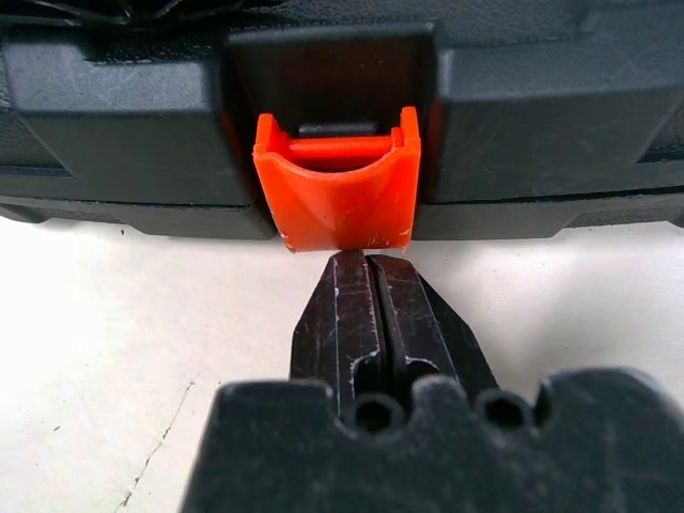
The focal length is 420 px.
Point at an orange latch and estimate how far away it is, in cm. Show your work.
Location: (340, 192)
Edges: (262, 183), (417, 176)
Apparent size = √((417 − 262)² + (183 − 176)²) = 155 px
Physical size ≈ 2.7 cm
Depth = focal length × physical size ÷ apparent size = 420 × 2.7 ÷ 155 = 7.3 cm
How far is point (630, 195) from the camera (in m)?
0.08
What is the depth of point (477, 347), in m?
0.07
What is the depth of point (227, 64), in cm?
6.7
